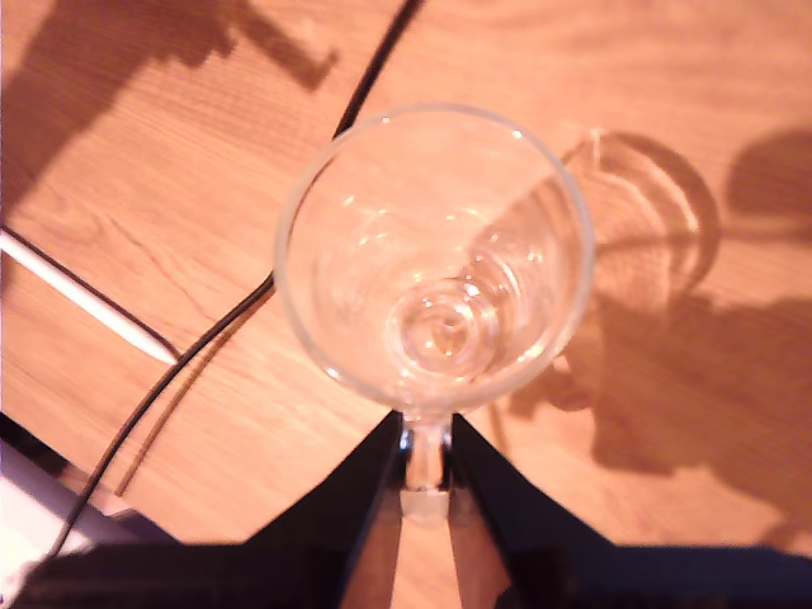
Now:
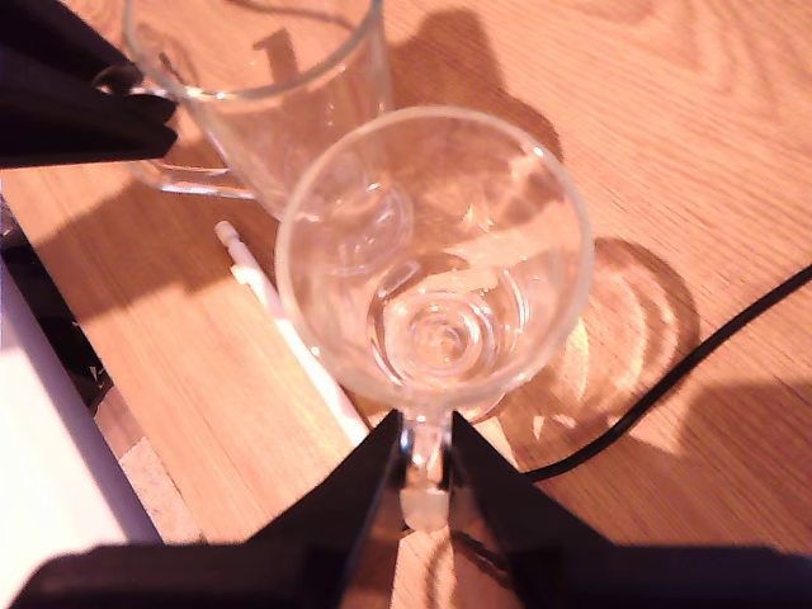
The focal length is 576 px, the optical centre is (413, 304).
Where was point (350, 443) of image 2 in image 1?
[127, 337]
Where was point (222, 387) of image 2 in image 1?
[22, 339]
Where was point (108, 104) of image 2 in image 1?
out of view
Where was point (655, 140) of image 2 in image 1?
out of view
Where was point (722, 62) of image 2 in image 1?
out of view
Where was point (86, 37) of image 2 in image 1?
moved
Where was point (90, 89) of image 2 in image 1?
out of view
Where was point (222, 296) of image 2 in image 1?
out of view
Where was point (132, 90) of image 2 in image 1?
out of view
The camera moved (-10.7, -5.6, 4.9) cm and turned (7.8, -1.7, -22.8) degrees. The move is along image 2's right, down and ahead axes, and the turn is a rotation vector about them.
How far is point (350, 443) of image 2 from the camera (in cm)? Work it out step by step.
Match in image 1: (127, 337)
Lens distortion: small
With the camera's turn undone = (127, 337) rotated by (-7.8, 1.7, 22.8) degrees = (141, 304)
Disparity in x = 141 − 350 = -209 px
Pixels from centre = 141 − 413 = -272 px
Depth = (focal length × move right − pixels from centre × move ahead) ÷ disparity = (576 × (-10.7) − (-272) × 4.9) ÷ (-209) = (-6163.2 − (-1332.8)) ÷ (-209) = -4830.4 ÷ (-209) = 23.1 cm
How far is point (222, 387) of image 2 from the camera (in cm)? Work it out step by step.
Match in image 1: (22, 339)
Lens distortion: small
With the camera's turn undone = (22, 339) rotated by (-7.8, 1.7, 22.8) degrees = (48, 266)
Disparity in x = 48 − 222 = -174 px
Pixels from centre = 48 − 413 = -365 px
Depth = (focal length × move right − pixels from centre × move ahead) ÷ disparity = (576 × (-10.7) − (-365) × 4.9) ÷ (-174) = (-6163.2 − (-1788.5)) ÷ (-174) = -4374.7 ÷ (-174) = 25.1 cm
